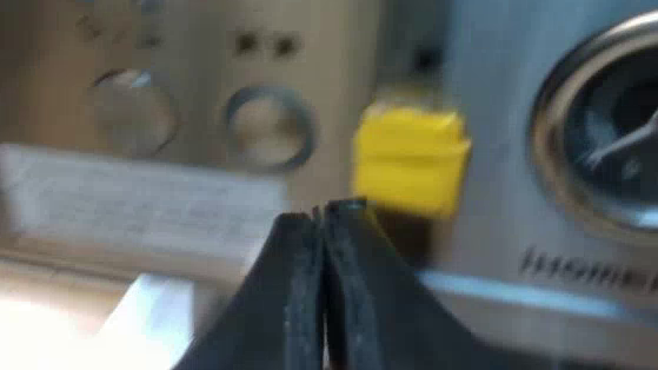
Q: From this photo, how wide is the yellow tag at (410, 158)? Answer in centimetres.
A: ~2.2 centimetres
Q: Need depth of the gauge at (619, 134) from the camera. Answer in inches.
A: ~5.3 inches
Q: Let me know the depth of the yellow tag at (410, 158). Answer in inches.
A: ~5.6 inches
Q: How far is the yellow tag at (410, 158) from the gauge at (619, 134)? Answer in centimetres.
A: ~3.9 centimetres
